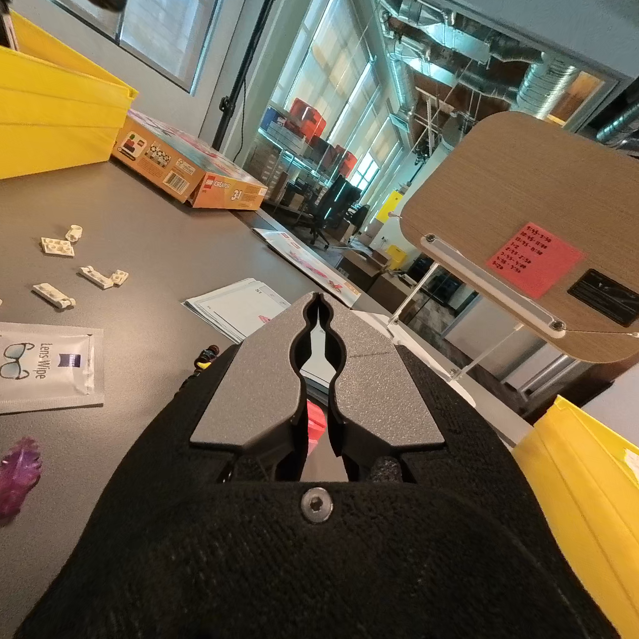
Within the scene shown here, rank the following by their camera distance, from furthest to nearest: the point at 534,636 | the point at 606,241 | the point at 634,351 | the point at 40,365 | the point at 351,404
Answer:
the point at 606,241
the point at 634,351
the point at 40,365
the point at 351,404
the point at 534,636

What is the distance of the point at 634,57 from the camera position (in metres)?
1.788

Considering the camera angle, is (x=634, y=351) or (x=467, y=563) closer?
(x=467, y=563)

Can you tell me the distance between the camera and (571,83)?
2783 mm

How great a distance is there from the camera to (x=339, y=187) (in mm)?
3692

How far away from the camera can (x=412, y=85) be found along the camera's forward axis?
15.342 feet

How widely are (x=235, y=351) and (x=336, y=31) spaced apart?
5.439 meters

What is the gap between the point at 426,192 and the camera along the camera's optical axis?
16.54 inches

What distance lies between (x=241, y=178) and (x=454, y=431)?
0.572 metres

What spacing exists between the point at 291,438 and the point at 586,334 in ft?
1.371

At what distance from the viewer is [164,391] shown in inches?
6.50

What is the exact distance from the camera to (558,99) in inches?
120.72

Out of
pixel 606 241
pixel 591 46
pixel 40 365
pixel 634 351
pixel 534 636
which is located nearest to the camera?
pixel 534 636

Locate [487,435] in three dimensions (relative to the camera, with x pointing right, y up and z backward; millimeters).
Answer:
(42, -29, -66)

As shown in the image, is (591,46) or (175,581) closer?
(175,581)

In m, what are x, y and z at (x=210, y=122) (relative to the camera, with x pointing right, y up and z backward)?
(-1.232, 2.229, -3.043)

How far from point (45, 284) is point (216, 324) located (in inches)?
4.37

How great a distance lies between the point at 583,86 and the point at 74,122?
4544 mm

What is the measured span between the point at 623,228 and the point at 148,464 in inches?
20.12

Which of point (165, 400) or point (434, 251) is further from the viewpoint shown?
point (434, 251)

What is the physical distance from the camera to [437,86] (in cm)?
442.6

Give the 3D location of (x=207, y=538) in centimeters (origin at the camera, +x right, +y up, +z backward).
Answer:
(-1.9, -3.8, -4.6)

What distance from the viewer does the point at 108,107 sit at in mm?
311
